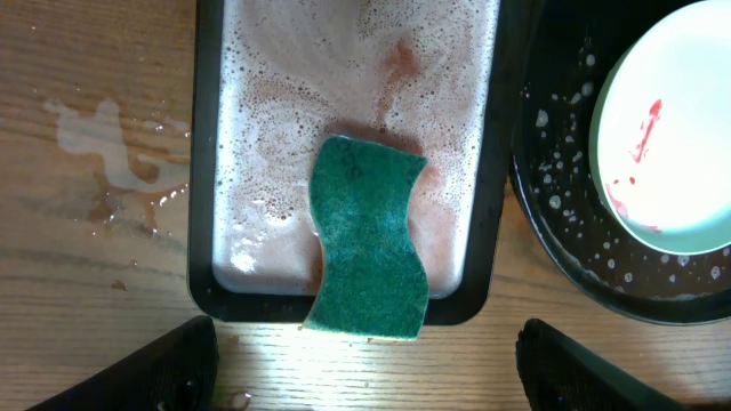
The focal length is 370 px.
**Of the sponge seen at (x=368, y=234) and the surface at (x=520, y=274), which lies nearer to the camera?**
Looking at the sponge seen at (x=368, y=234) and the surface at (x=520, y=274), what sits nearer the lens is the sponge seen at (x=368, y=234).

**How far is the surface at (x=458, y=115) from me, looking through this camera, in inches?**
The range from the camera to the surface at (x=458, y=115) is 10.1 in.

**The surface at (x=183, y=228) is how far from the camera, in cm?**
From where the picture was taken, the surface at (x=183, y=228) is about 24.5 cm away.

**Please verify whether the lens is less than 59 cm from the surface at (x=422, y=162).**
yes

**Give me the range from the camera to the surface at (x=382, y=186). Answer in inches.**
The range from the camera to the surface at (x=382, y=186) is 9.0 in.

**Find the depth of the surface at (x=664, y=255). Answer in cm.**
The surface at (x=664, y=255) lies at roughly 30.8 cm from the camera.

